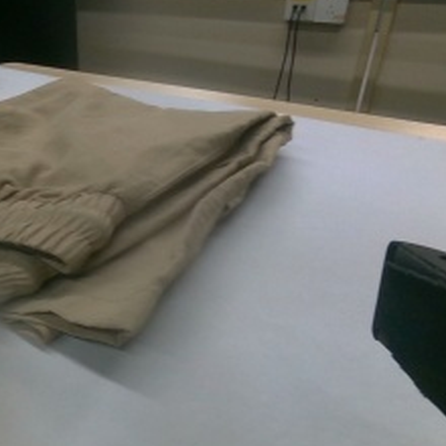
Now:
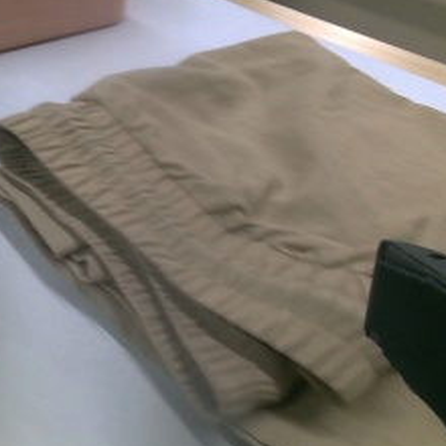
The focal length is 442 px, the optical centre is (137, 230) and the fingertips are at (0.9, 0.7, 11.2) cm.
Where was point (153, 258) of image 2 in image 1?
out of view
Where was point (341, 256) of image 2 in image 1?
[76, 190]
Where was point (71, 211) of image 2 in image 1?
out of view
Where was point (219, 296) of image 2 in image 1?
out of view
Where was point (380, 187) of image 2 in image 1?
[123, 156]
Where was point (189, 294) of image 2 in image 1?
out of view
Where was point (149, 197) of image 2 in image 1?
out of view
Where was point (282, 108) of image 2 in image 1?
[56, 125]
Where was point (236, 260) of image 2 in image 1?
out of view
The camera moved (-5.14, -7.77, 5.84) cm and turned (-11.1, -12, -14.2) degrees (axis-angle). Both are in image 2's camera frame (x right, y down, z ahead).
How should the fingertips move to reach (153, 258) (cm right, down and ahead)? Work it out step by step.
Same point in image 1: out of view, so can't triangulate
Depth ≈ 16.7 cm
Right of the camera = (x - centre x) · depth / focal length = (153 - 137) · 16.7 / 442 = 0.6 cm
Down from the camera = (y - centre y) · depth / focal length = (258 - 230) · 16.7 / 442 = 1.1 cm
Offset = (right, down, depth) - fingertips = (0.6, 1.1, 16.7) - (0.9, 0.7, 11.2) = (-0.3, 0.4, 5.5) cm
Between the fingers? no
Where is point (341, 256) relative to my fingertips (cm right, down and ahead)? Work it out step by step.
Same point in image 1: (76, 190)
Lens distortion: small
With the camera's turn undone = (76, 190) rotated by (11.1, 12, 14.2) degrees = (191, 99)
Parallax in y = 99 - 256 = -157 px
Pixels from centre = 99 - 230 = -131 px
Depth = (focal length · move down - pixels from centre · move ahead) / parallax = (442 · (-7.77) - (-131) · 5.84) / (-157) = (-3434.34 - (-765.04)) / (-157) = -2669.3 / (-157) = 17.0 cm
Right of the camera = (x - centre x) · depth / focal length = (341 - 137) · 17.0 / 442 = 7.8 cm
Down from the camera = (y - centre y) · depth / focal length = (256 - 230) · 17.0 / 442 = 1.0 cm
Offset = (right, down, depth) - fingertips = (7.8, 1.0, 17.0) - (0.9, 0.7, 11.2) = (6.9, 0.3, 5.8) cm
Between the fingers? no
